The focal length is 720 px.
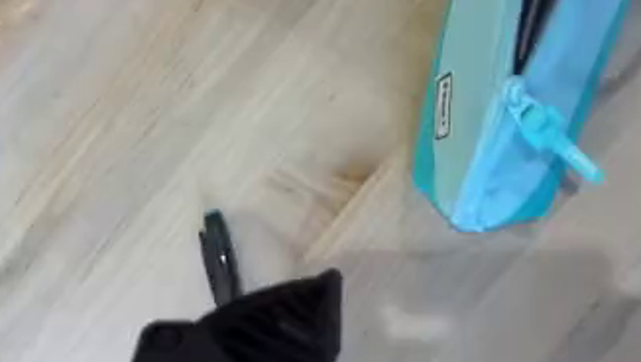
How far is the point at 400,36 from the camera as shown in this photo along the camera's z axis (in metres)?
0.420

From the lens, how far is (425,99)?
394 mm

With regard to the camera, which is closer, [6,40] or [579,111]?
[579,111]

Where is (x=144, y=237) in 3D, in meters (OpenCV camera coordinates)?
(-0.102, 0.033, 0.419)

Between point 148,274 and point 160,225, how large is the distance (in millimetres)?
29

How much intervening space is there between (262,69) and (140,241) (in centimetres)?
12.2

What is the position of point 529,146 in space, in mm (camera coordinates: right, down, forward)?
(96, -16, 329)

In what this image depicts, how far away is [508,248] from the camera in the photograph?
38.8cm

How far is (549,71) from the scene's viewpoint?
1.030 ft

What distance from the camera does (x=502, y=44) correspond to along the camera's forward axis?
30.9cm

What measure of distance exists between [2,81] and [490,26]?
0.298 meters

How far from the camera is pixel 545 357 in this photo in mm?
374

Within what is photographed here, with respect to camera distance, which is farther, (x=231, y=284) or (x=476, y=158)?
(x=231, y=284)

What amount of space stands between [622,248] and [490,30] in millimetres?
147

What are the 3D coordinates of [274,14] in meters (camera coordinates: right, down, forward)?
(-0.027, -0.097, 0.433)

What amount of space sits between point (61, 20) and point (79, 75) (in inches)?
1.47

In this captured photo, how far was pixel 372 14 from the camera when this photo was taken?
42.5 centimetres

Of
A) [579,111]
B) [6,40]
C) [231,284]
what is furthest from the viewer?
[6,40]

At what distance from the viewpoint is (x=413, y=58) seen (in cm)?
41.6

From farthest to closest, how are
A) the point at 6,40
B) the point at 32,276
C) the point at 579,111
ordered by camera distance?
the point at 6,40, the point at 32,276, the point at 579,111

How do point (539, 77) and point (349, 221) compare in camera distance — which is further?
point (349, 221)

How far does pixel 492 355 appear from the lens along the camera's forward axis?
378 millimetres

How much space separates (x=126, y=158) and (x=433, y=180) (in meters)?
0.182
